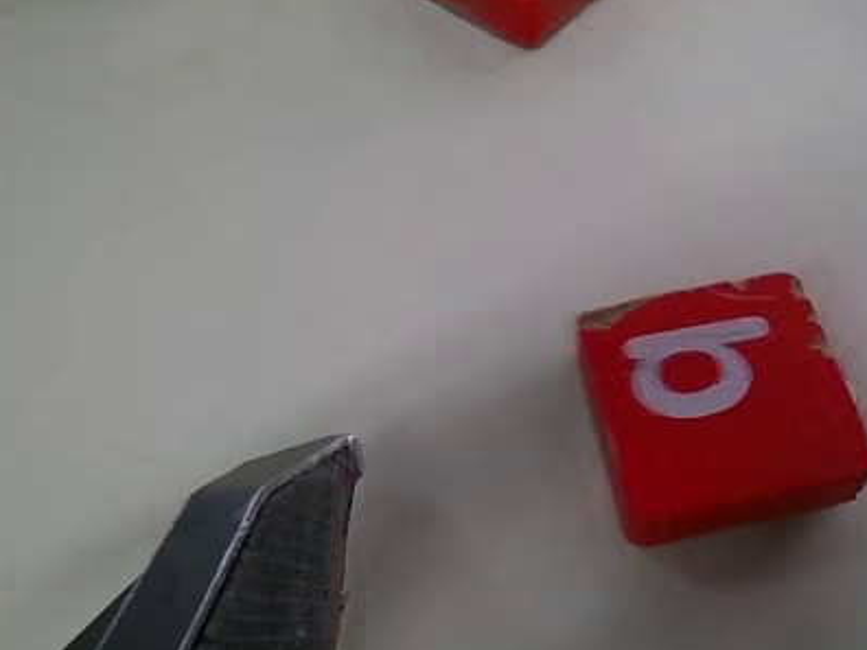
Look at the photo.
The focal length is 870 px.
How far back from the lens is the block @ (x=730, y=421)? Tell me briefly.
The z-distance from the camera to the block @ (x=730, y=421) is 0.102 m.

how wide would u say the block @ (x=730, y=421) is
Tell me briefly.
For the block @ (x=730, y=421), the width is 0.030 m.

